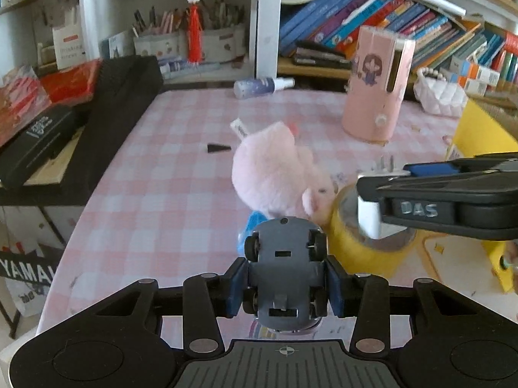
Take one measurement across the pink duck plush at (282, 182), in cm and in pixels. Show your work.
Physical span ~ 10.5 cm
Opposite edges: (243, 140), (322, 225)
Apparent span = sqrt((322 - 243)**2 + (225 - 140)**2) = 116 px
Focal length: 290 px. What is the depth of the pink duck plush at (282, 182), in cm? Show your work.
Depth = focal length * physical span / apparent span = 290 * 10.5 / 116 = 26.2 cm
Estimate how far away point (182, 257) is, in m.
0.237
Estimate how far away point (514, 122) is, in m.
0.311
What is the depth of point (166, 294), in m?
0.086
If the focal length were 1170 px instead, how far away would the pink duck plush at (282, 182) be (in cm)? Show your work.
Depth = focal length * physical span / apparent span = 1170 * 10.5 / 116 = 105.9 cm
